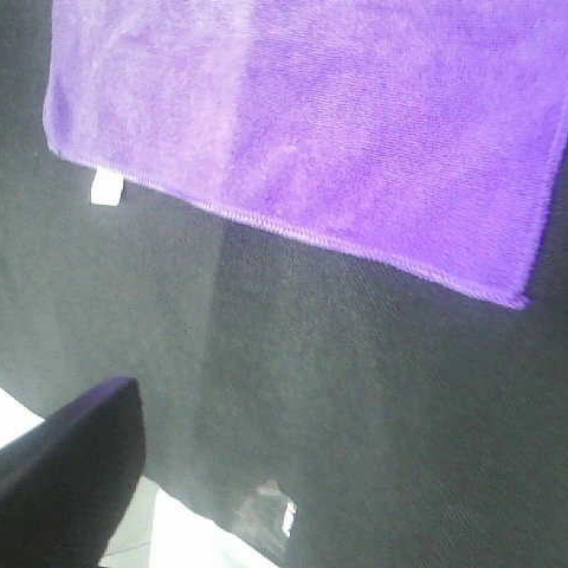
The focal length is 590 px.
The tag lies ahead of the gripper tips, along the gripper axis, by 24.7cm.
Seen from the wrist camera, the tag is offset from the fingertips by 14.8cm left.
